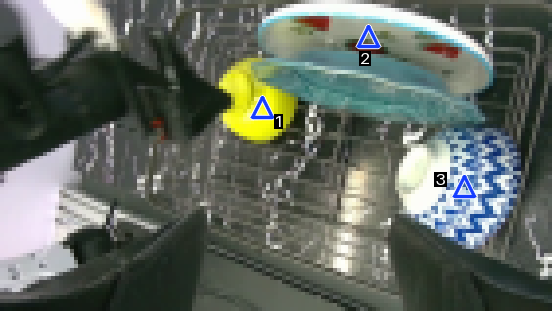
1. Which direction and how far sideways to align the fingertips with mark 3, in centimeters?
The sideways correction needed to align the end effector with mark 3 is 12.9 centimeters to the right.
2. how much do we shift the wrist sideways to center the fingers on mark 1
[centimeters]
To be in line with mark 1, the fingertips should slide 3.9 centimeters to the left.
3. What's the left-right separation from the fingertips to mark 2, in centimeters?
Laterally, mark 2 lies away from the gripper tips by 6.0 centimeters to the right.
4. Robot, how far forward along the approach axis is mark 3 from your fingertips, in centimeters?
To be level with mark 3, the gripper must still advance 8.6 centimeters.
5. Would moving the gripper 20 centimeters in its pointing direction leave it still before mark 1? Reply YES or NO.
YES.
